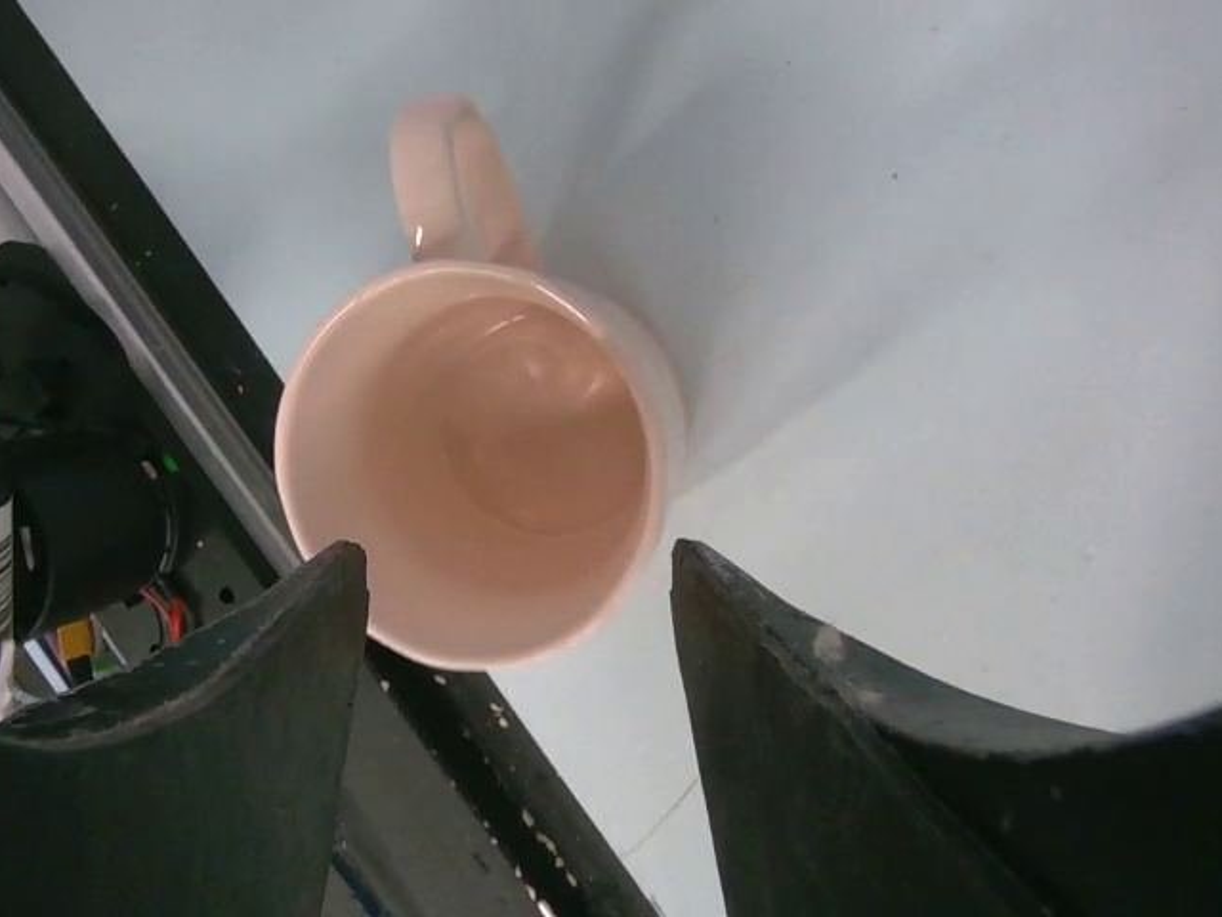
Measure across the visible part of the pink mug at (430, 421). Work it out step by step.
Real size ≈ 8.4 cm
Opposite edges: (292, 529), (595, 294)
Apparent size = √((595 - 292)² + (529 - 294)²) = 383 px
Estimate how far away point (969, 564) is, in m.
0.23
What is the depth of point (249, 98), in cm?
27.1
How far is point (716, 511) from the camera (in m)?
0.25
